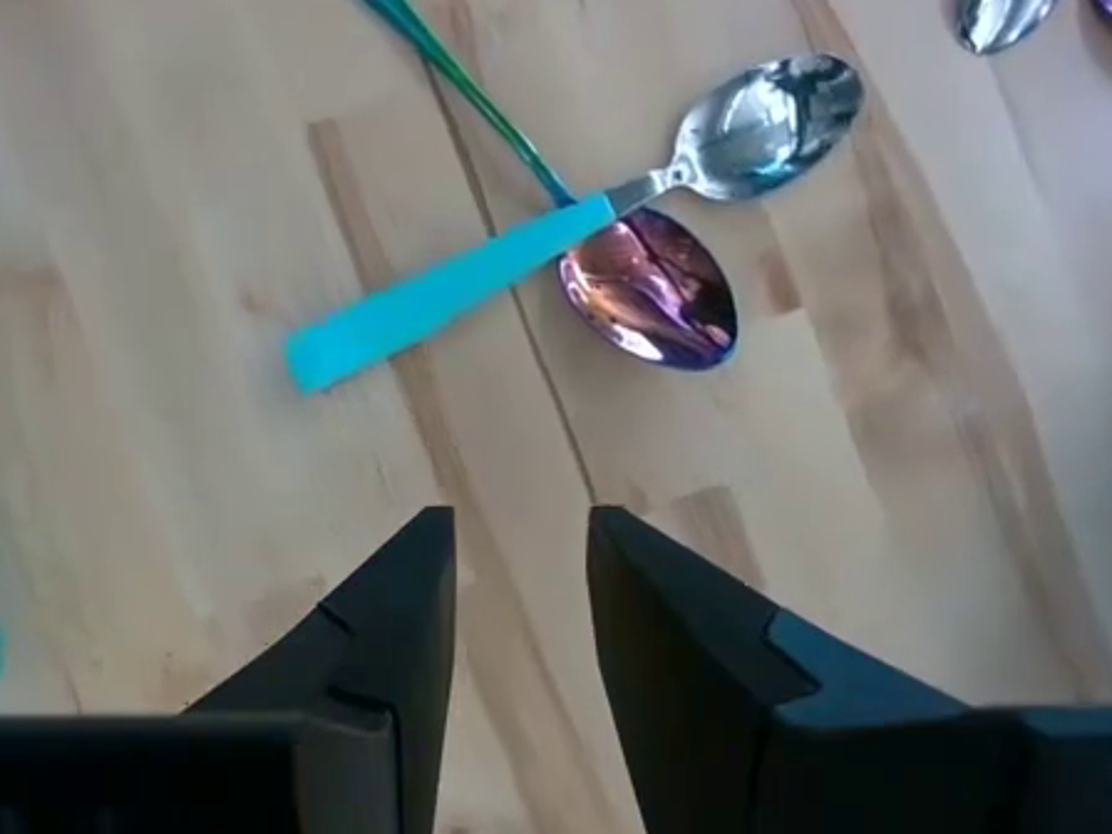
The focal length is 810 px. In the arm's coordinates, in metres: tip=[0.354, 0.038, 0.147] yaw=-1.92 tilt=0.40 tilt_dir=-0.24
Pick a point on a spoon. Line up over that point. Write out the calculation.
Spoon: at (768, 122)
Where the gripper would land: (519, 489)
Gap right in the image ≈ 0.079 m
Gap up in the image ≈ 0.117 m
Image right, in the arm's axes = (cos(yaw), sin(yaw)) = (cos(-1.92), sin(-1.92)) = (-0.342, -0.940)
Image up, in the arm's axes = (-sin(yaw), cos(yaw)) = (0.940, -0.342)
Move = gap right × image right + gap up × image up = 0.079 × (-0.342, -0.940) + 0.117 × (0.940, -0.342) = (0.083, -0.114) m
Target = tip + move = (0.354, 0.038) + (0.083, -0.114) = (0.437, -0.076) m
Distance to move = √(0.083² + (-0.114)²) = 0.141 m
Lined up already (within 0.02 m)? 0.141 ≥ 0.02, so no
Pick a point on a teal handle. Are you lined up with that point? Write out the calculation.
Teal handle: at (376, 328)
Where the gripper would land: (519, 489)
Gap right in the image ≈ -0.046 m
Gap up in the image ≈ 0.050 m
Image right, in the arm's axes = (cos(yaw), sin(yaw)) = (cos(-1.92), sin(-1.92)) = (-0.342, -0.940)
Image up, in the arm's axes = (-sin(yaw), cos(yaw)) = (0.940, -0.342)
Move = gap right × image right + gap up × image up = -0.046 × (-0.342, -0.940) + 0.050 × (0.940, -0.342) = (0.063, 0.026) m
Target = tip + move = (0.354, 0.038) + (0.063, 0.026) = (0.417, 0.064) m
Distance to move = √(0.063² + 0.026²) = 0.068 m
Lined up (within 0.02 m)? 0.068 ≥ 0.02, so no
